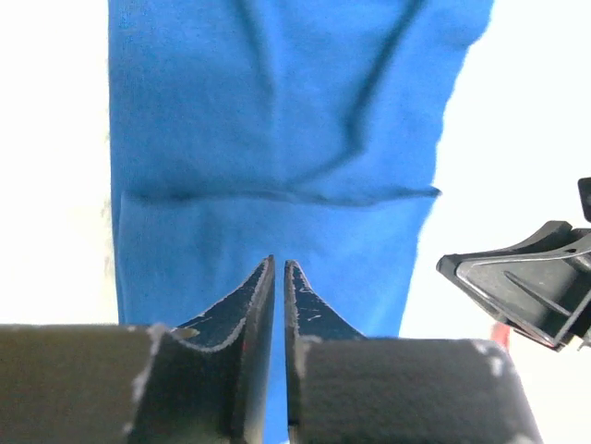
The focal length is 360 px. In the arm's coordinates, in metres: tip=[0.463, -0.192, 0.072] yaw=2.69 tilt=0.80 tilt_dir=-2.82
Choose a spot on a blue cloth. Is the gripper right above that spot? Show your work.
Blue cloth: at (275, 124)
Where the gripper would land: (223, 229)
Error right in the picture ≈ 0.031 m
Error up in the picture ≈ 0.053 m
Picture right, in the arm's axes = (cos(yaw), sin(yaw)) = (cos(2.69), sin(2.69)) = (-0.900, 0.436)
Picture up, in the arm's axes = (-sin(yaw), cos(yaw)) = (-0.436, -0.900)
Move = error right × picture right + error up × picture up = 0.031 × (-0.900, 0.436) + 0.053 × (-0.436, -0.900) = (-0.051, -0.034) m
New position = tip + move = (0.463, -0.192) + (-0.051, -0.034) = (0.412, -0.226) m
Distance to move = √((-0.051)² + (-0.034)²) = 0.061 m
Lined up (within 0.02 m)? 0.061 ≥ 0.02, so no
